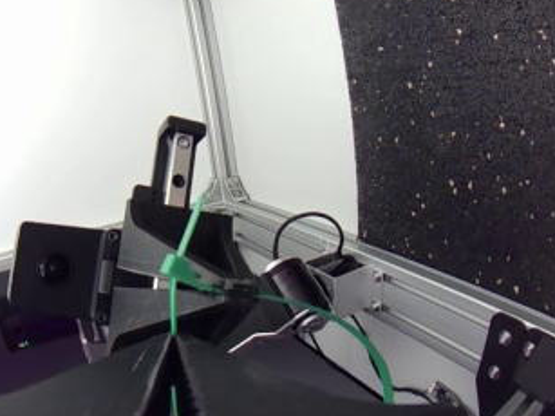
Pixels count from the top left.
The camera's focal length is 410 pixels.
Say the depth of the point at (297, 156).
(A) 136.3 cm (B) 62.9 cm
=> B
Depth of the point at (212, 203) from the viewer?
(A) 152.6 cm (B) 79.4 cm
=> B
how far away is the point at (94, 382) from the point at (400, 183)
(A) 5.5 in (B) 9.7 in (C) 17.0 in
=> C
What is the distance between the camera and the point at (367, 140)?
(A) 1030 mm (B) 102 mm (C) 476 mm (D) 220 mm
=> C
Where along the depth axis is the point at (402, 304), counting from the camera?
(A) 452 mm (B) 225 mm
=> A
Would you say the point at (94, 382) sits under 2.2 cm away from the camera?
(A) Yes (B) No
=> B
